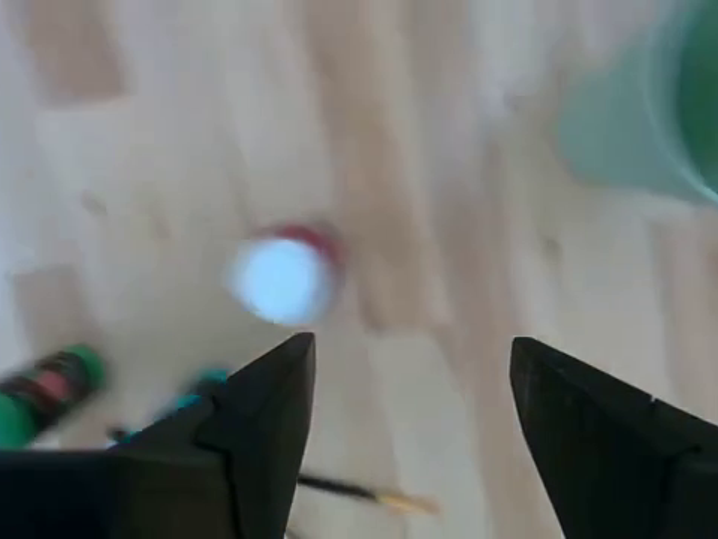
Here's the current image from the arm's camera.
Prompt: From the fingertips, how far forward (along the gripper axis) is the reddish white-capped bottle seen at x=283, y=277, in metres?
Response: It's 0.045 m.

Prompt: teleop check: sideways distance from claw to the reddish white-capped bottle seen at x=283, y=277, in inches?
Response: 1.5 in to the left or so.

